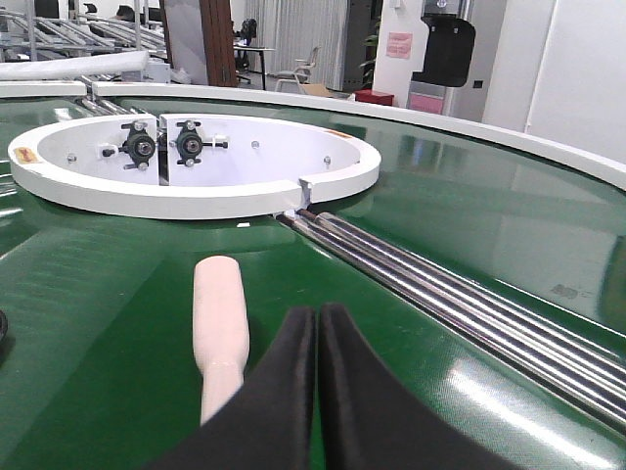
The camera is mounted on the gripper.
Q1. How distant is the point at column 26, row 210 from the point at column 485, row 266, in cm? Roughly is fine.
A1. Approximately 59 centimeters

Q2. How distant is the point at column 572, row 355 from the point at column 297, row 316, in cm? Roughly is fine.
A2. Approximately 41 centimeters

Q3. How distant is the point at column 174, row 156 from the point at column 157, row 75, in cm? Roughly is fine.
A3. Approximately 103 centimeters

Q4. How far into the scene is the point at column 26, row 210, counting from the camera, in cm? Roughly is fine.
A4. Approximately 63 centimeters

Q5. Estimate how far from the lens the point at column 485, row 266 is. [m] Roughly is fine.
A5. Approximately 0.60 meters

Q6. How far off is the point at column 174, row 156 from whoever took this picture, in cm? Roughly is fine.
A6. Approximately 113 centimeters

